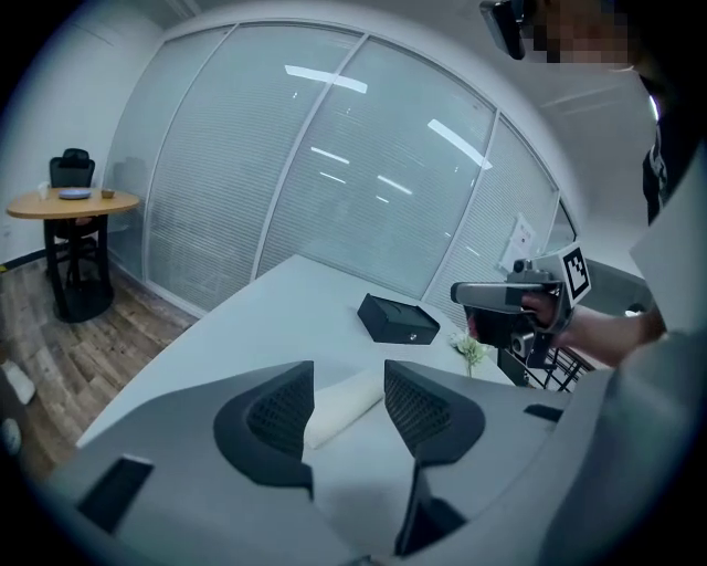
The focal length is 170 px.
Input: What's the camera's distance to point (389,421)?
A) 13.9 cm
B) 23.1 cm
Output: B
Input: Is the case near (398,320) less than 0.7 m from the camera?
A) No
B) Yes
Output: B
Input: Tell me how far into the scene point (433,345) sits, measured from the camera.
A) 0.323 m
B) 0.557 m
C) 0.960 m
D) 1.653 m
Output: B
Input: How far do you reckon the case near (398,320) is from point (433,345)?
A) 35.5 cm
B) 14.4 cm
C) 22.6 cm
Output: C
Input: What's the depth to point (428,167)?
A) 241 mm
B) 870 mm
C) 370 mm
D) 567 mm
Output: B
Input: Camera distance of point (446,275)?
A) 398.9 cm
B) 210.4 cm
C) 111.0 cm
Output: C
